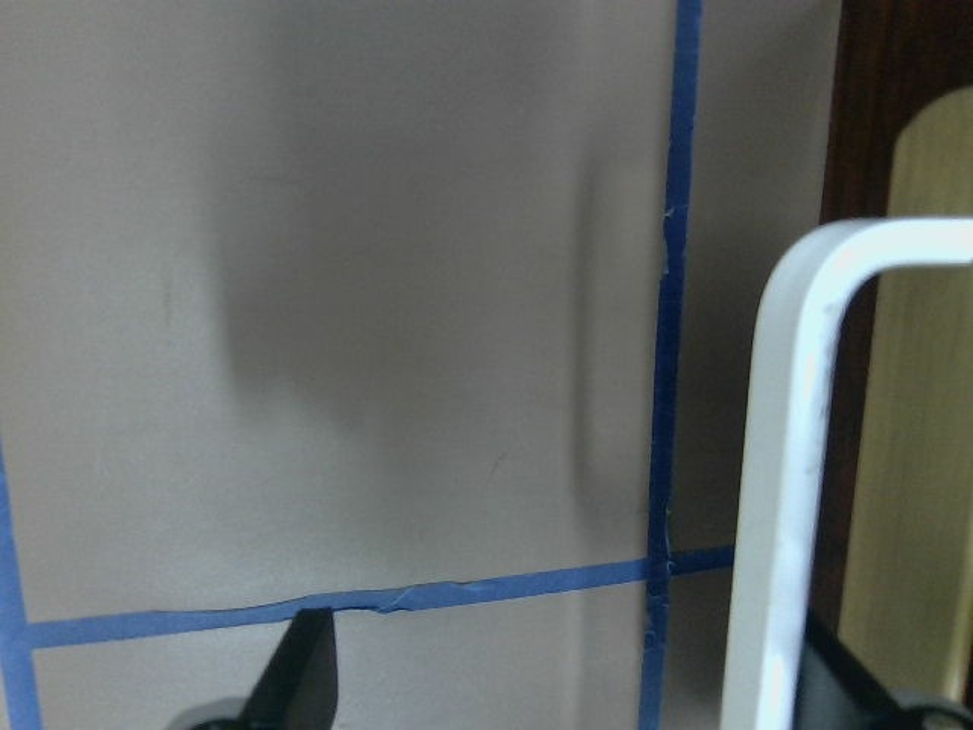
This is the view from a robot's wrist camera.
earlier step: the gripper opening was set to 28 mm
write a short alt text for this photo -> a gripper's view of a taped-off pale surface beside a rounded white bar.
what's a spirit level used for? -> it's used to check whether a surface is level or upright.
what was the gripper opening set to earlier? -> it was set to 28 mm.
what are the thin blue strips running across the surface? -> they look like strips of tape.
Give the sideways, vertical and forward/back distances from the fingertips to the white handle located at (782, 502). Reply in plain English. -> Using the gripper's own axes, the move from the fingertips to the white handle located at (782, 502) is 5.3 cm right, 2.7 cm up and 0.1 cm forward.
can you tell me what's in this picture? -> it's a close view of a pale surface marked with strips of blue tape, with a curved white bar and a dark brown edge around a tan panel on the right, and dark gripper parts at the bottom.
